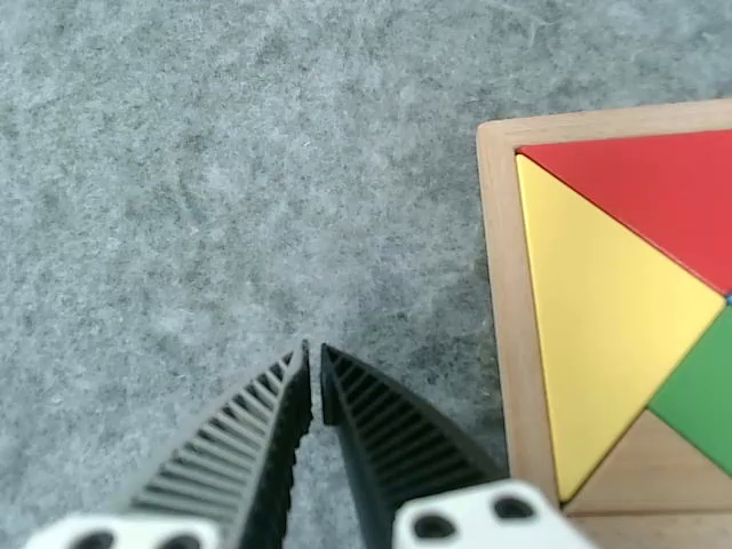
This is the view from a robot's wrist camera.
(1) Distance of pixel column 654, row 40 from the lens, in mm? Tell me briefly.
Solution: Estimated at 147 mm.
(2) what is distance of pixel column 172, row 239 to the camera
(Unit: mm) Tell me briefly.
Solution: 158 mm, roughly.
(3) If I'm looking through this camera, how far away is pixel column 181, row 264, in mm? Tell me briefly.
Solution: The camera is 156 mm from pixel column 181, row 264.
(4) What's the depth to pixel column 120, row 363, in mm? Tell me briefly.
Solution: 153 mm, roughly.
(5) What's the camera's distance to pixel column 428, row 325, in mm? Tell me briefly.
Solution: Roughly 142 mm from the viewpoint.
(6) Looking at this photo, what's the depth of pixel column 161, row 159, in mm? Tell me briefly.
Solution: I'd estimate 165 mm.
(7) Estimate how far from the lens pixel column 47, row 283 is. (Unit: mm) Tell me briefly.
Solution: Pixel column 47, row 283 sits about 162 mm away.
